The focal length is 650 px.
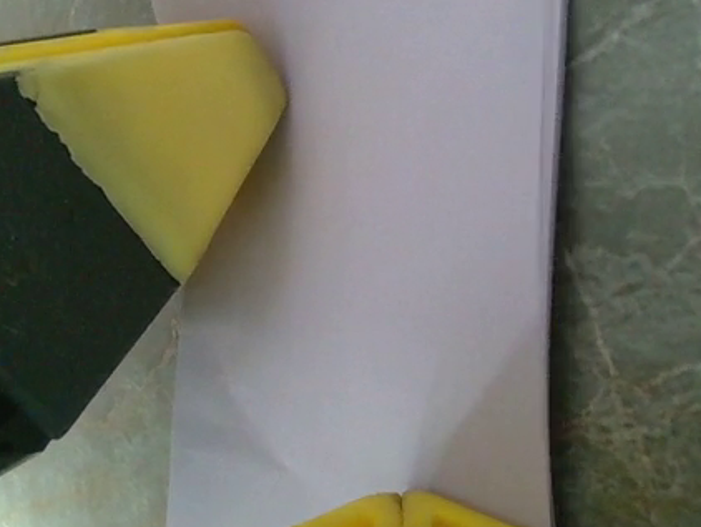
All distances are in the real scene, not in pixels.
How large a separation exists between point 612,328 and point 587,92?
0.084 feet

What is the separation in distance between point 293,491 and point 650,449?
0.076 meters

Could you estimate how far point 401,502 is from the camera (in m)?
0.086

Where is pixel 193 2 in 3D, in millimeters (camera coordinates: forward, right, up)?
(144, -34, 56)

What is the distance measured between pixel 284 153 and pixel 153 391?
10.1cm

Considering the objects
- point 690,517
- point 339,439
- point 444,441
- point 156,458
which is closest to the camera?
point 690,517

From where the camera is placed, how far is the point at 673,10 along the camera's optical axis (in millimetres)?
60

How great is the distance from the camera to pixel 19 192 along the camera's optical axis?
0.303ft

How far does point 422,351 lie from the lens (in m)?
0.091

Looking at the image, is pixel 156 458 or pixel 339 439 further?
pixel 156 458

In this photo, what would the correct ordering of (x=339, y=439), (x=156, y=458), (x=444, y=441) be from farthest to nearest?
(x=156, y=458)
(x=339, y=439)
(x=444, y=441)

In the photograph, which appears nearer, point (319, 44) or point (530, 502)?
point (530, 502)

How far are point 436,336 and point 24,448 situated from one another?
0.245 ft

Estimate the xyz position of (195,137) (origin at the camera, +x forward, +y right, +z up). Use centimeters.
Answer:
(10.2, -2.4, 1.9)

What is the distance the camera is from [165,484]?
0.188m

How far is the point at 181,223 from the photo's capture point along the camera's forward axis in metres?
0.101

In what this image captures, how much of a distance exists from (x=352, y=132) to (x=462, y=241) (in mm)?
29

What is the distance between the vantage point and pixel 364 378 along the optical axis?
10.3cm

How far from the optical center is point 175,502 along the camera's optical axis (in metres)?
0.174

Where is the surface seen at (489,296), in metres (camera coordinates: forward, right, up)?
(0.081, 0.018, -0.004)

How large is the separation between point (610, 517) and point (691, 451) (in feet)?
0.045

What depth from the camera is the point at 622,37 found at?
2.54 inches

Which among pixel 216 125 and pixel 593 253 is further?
pixel 216 125
